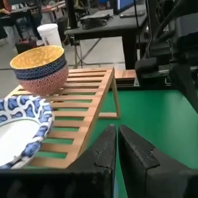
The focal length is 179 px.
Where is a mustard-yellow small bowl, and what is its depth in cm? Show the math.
Pixel: (39, 67)
Edges: (17, 79), (67, 63)
Size in the image = √((67 − 17)² + (79 − 63)²) = 52 px
Real size ≈ 10.9 cm
Distance = focal length × real size ÷ size in the image = 179 × 10.9 ÷ 52 = 37.5 cm
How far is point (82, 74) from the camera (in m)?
0.488
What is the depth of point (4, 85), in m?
3.050
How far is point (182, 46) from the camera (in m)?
0.279
